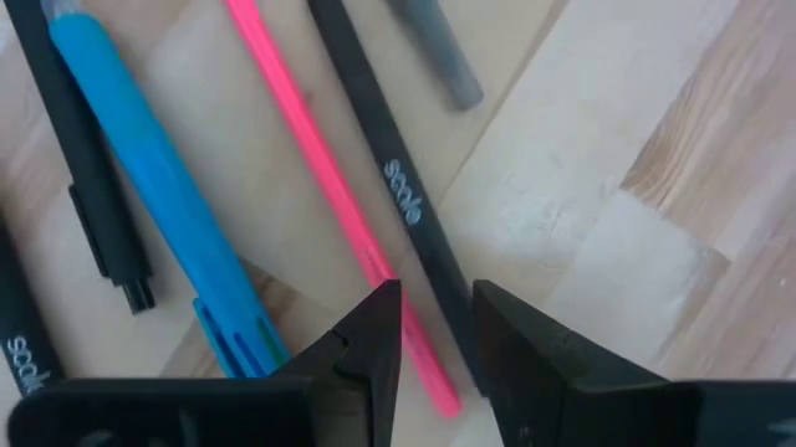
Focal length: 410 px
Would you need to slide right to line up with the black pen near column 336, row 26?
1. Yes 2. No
2
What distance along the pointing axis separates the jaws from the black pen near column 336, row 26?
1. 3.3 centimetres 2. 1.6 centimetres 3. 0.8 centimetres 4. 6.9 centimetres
1
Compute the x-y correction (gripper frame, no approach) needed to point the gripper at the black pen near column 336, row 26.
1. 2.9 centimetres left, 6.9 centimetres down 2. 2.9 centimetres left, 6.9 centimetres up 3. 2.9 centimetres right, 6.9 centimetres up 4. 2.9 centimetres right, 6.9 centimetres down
2
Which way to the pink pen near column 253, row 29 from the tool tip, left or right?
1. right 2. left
2
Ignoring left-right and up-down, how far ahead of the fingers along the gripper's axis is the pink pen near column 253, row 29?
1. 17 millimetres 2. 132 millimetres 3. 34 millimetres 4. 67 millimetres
3
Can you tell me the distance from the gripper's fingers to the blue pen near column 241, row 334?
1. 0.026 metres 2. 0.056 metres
2
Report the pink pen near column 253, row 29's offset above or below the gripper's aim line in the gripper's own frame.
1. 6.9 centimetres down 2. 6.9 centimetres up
2
